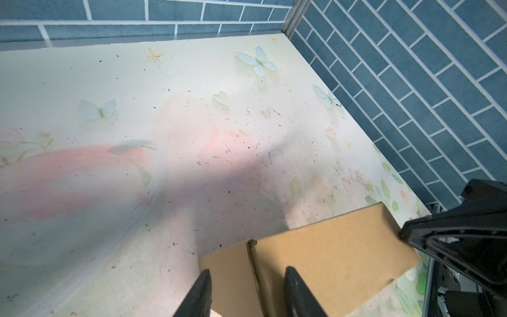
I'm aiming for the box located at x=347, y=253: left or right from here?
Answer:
right
